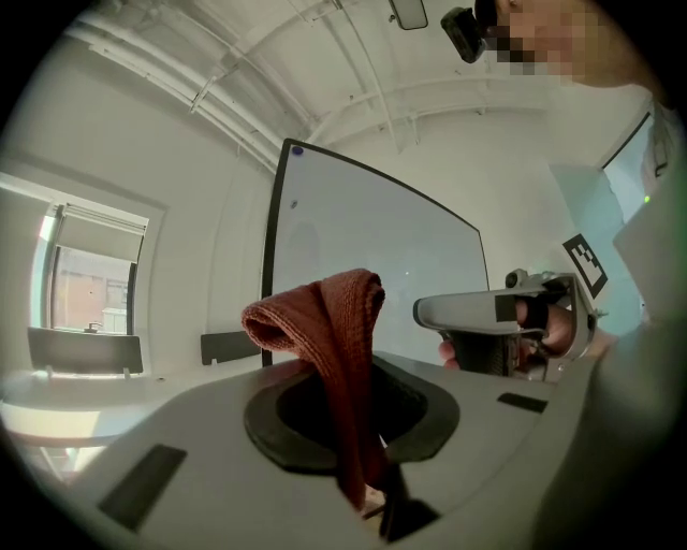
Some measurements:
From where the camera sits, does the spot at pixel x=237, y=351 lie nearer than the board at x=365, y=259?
no

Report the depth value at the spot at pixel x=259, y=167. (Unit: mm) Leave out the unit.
1577

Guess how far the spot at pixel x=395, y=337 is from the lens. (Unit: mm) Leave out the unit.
424

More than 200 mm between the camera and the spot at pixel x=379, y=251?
yes

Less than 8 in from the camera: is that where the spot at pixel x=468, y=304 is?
yes

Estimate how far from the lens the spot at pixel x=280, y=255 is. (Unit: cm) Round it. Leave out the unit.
32

